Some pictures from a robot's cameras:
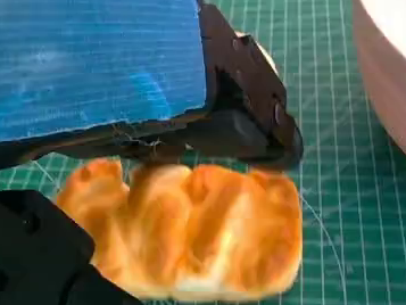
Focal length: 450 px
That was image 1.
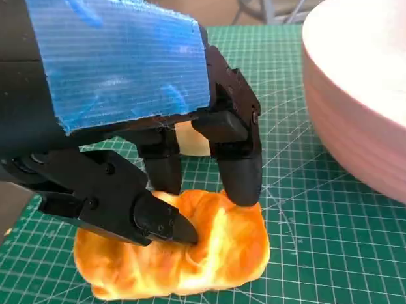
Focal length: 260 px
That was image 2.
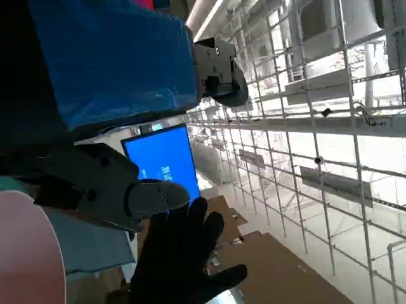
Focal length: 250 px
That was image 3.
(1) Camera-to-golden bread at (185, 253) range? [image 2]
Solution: 13 cm
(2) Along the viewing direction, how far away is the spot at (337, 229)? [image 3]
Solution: 307 cm
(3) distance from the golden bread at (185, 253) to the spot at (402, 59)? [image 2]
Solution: 24 cm
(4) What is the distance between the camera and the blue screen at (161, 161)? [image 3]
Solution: 160 cm
